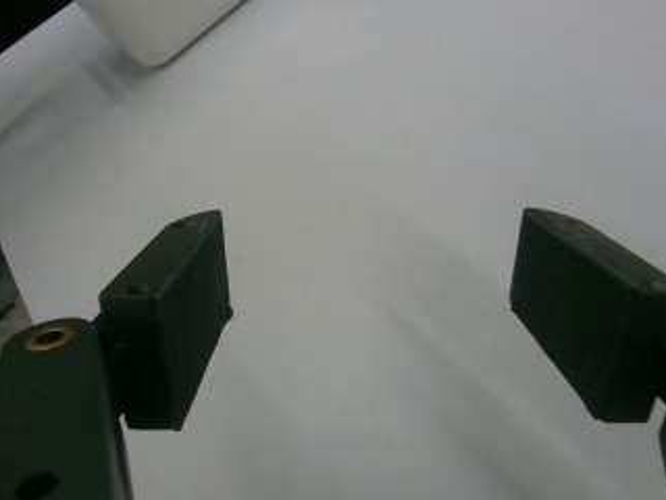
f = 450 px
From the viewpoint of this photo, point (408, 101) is 23.5 cm away.
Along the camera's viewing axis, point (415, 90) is 23.8 cm out.
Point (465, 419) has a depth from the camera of 14.6 cm.
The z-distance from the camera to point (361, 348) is 17.2 cm.
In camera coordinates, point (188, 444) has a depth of 17.7 cm.
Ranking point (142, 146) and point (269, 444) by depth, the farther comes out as point (142, 146).
